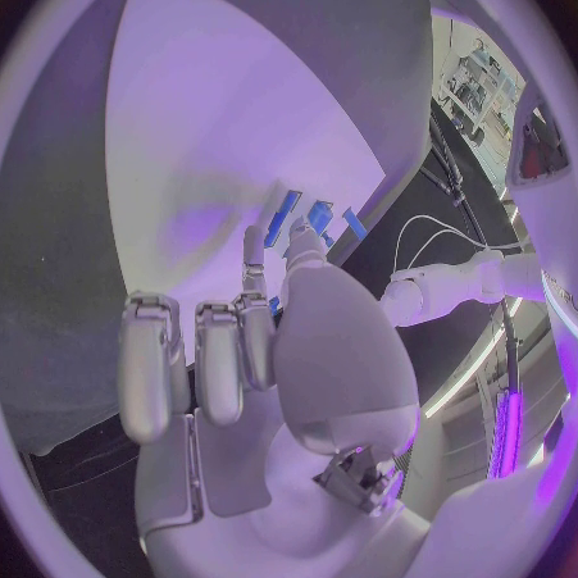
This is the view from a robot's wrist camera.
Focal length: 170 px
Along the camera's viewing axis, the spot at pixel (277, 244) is 7 in out.
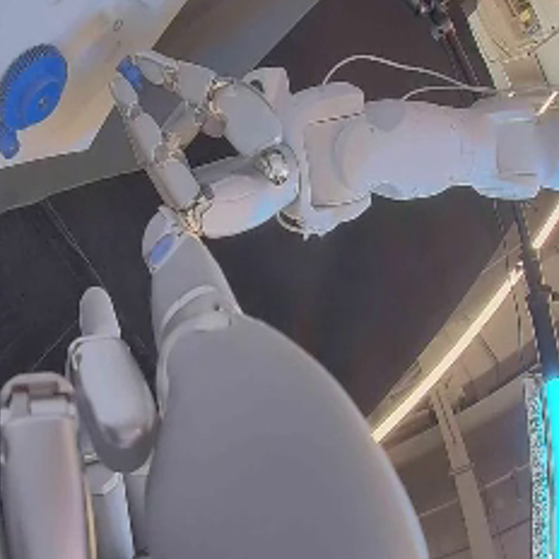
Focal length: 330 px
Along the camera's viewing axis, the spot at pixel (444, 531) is 85 in out.
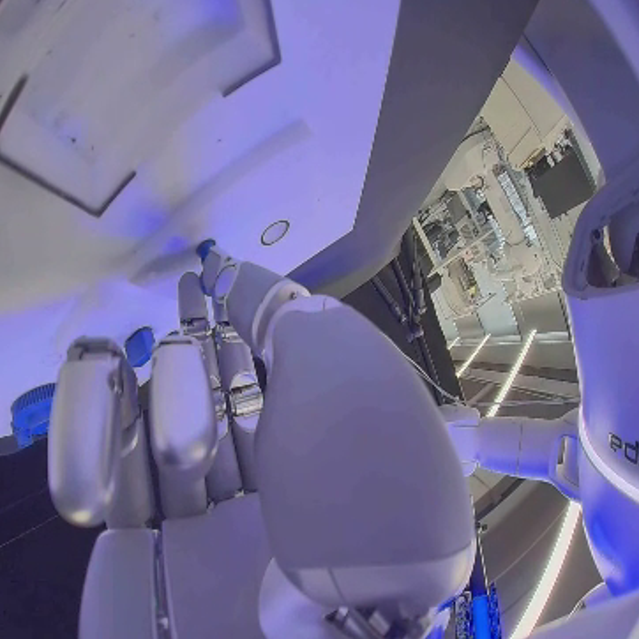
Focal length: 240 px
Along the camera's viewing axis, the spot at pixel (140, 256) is 4 in out.
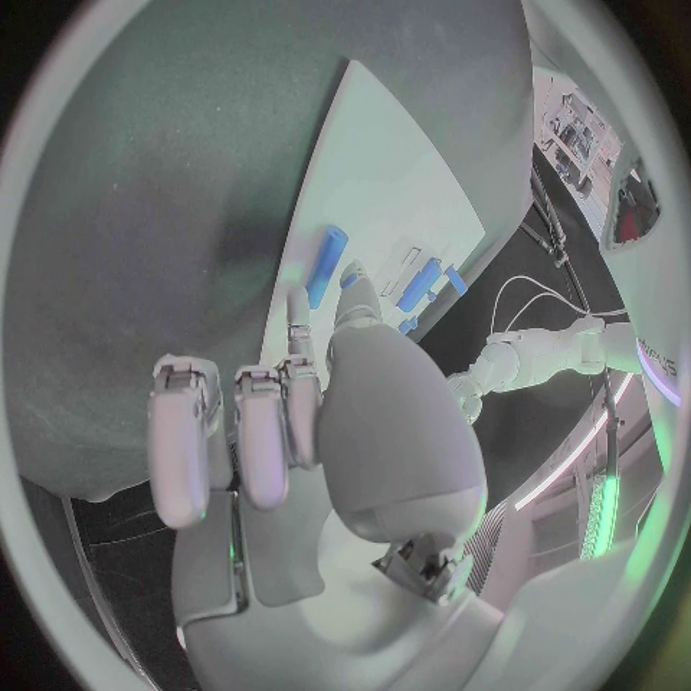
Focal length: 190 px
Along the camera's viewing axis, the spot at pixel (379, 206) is 5 in out.
